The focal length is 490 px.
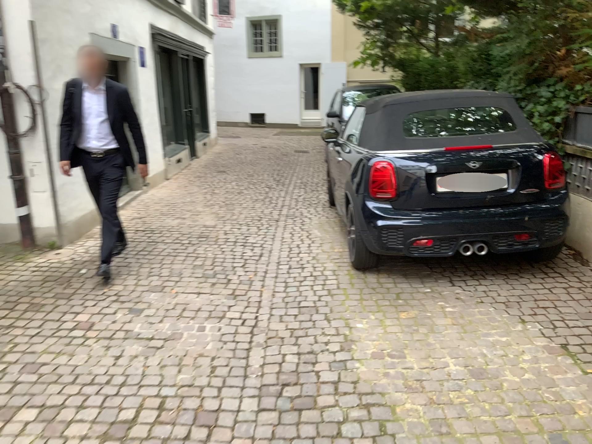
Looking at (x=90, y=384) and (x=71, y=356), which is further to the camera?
(x=71, y=356)

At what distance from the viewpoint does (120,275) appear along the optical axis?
3.87 meters

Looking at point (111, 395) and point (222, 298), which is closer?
point (111, 395)

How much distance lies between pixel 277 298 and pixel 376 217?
0.94 meters

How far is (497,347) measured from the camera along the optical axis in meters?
2.73

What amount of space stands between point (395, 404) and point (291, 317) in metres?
1.05

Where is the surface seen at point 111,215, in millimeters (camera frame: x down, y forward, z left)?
(-60, 4109, 1504)

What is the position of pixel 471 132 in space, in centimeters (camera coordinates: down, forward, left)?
(-67, 364, -134)

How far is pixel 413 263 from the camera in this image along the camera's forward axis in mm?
3896

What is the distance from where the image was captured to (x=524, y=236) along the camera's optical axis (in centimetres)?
372

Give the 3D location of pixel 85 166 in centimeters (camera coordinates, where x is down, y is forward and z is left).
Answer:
(-46, 402, 168)

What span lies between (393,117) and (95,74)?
7.60ft

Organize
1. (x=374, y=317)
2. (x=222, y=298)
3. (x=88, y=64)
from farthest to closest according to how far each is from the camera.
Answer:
(x=88, y=64), (x=222, y=298), (x=374, y=317)

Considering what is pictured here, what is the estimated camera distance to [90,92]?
3.83 m

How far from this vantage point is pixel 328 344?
283cm

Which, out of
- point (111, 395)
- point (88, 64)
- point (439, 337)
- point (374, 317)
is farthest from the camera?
point (88, 64)

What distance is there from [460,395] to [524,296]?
130 centimetres

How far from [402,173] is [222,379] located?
195 centimetres

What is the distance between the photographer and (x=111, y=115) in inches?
154

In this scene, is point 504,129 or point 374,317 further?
point 504,129

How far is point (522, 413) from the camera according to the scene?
220 centimetres

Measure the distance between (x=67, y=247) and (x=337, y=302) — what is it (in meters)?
2.59

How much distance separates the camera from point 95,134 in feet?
12.8
